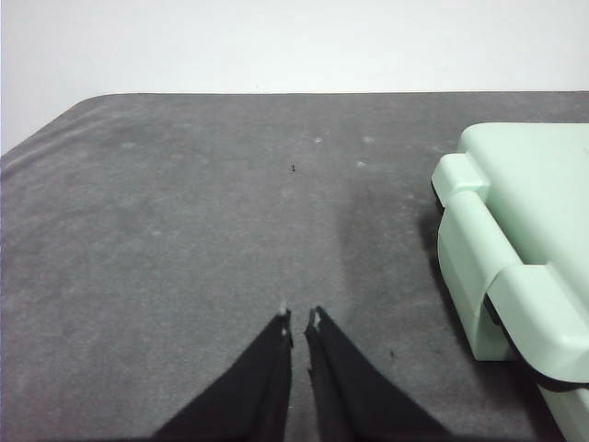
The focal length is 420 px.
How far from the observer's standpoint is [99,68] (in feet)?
2.148

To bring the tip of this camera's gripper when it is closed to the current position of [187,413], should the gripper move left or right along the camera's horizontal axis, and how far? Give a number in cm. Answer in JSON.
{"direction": "left", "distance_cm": 2.1}

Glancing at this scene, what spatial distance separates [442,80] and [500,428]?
0.585 meters

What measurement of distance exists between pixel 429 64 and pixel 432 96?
4.9 centimetres

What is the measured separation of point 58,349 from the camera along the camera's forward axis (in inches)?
10.05

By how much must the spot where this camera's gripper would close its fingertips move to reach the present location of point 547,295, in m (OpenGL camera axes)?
(0.105, -0.002, -0.059)

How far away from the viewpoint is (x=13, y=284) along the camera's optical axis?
30.4 centimetres

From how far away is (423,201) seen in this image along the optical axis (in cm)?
39.8

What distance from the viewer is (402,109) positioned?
616 mm

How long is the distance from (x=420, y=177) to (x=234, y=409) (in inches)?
15.65

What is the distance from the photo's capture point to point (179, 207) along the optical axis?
39.1cm

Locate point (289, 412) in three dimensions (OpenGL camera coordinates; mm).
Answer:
(-6, -100, -220)

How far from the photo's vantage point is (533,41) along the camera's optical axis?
64.6cm

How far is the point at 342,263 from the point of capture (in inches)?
12.62

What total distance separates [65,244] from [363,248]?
24.2 cm

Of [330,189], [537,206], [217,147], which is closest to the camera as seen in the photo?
[537,206]

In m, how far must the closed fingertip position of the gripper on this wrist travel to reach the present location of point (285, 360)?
0.022

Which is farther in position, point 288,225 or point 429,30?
point 429,30

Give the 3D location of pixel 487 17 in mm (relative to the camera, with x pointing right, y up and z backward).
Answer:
(277, 304, -626)

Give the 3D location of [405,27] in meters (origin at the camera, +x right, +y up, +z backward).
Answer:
(0.156, 0.292, -0.631)

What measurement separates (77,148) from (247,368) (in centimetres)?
50.2

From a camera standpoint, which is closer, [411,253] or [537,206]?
[537,206]

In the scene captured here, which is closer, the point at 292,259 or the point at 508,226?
the point at 508,226

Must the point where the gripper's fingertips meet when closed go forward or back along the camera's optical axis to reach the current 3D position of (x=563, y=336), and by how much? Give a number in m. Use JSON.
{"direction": "forward", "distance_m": 0.042}

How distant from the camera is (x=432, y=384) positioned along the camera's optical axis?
23.2 cm

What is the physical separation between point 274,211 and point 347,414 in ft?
1.040

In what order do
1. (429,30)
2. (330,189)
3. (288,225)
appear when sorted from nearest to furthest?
1. (288,225)
2. (330,189)
3. (429,30)
